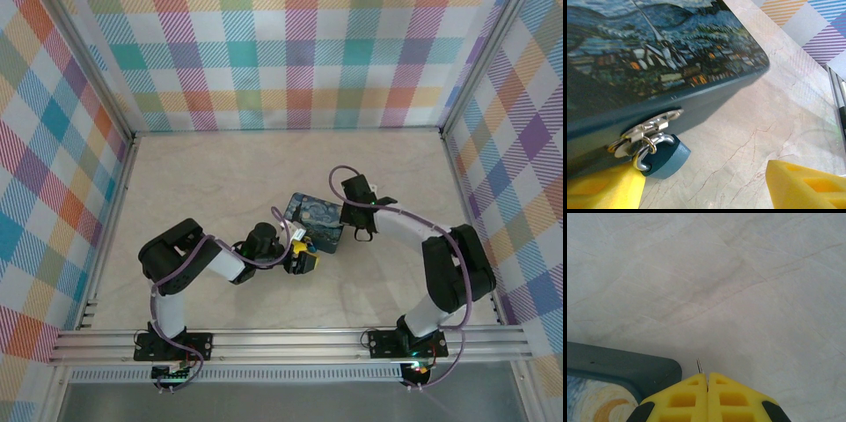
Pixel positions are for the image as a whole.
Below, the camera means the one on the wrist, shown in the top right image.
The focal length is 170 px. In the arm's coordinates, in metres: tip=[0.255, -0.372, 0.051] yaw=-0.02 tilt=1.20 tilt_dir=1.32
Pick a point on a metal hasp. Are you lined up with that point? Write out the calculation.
Metal hasp: pixel (649, 126)
Where the gripper would land, going straight down: (681, 184)
Error right in the picture ≈ -0.038 m
Error up in the picture ≈ 0.002 m
Picture right, in the arm's axes = (cos(yaw), sin(yaw)) = (cos(-0.02), sin(-0.02)) = (1.000, -0.020)
Picture up, in the arm's axes = (-sin(yaw), cos(yaw)) = (0.020, 1.000)
Move = error right * picture right + error up * picture up = -0.038 * (1.000, -0.020) + 0.002 * (0.020, 1.000) = (-0.038, 0.003) m
Target = tip + move = (0.255, -0.372) + (-0.038, 0.003) = (0.217, -0.369) m
Distance to move = sqrt((-0.038)^2 + 0.003^2) = 0.038 m
Lined up (within 0.02 m)? 0.038 >= 0.02, so no
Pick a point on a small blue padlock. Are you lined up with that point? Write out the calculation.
Small blue padlock: pixel (665, 156)
Where the gripper would land, going straight down: (681, 184)
Error right in the picture ≈ -0.023 m
Error up in the picture ≈ 0.003 m
Picture right, in the arm's axes = (cos(yaw), sin(yaw)) = (cos(-0.02), sin(-0.02)) = (1.000, -0.020)
Picture up, in the arm's axes = (-sin(yaw), cos(yaw)) = (0.020, 1.000)
Move = error right * picture right + error up * picture up = -0.023 * (1.000, -0.020) + 0.003 * (0.020, 1.000) = (-0.023, 0.003) m
Target = tip + move = (0.255, -0.372) + (-0.023, 0.003) = (0.232, -0.369) m
Distance to move = sqrt((-0.023)^2 + 0.003^2) = 0.023 m
Lined up (within 0.02 m)? 0.023 >= 0.02, so no
